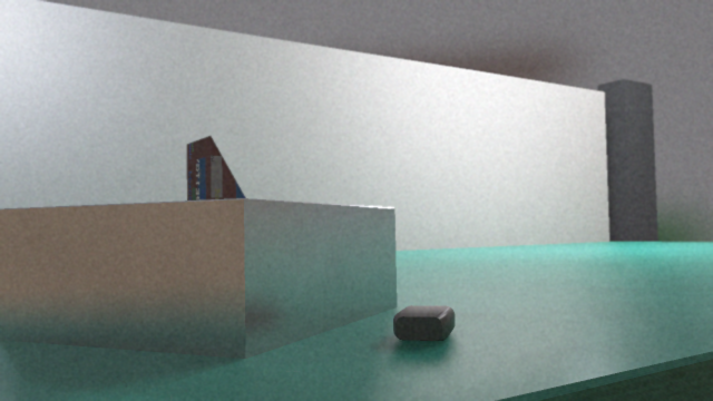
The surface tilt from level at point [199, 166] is 90°.
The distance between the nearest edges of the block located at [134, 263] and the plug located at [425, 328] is 3 cm.
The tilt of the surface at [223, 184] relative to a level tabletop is 90°.
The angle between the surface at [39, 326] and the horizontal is 90°.
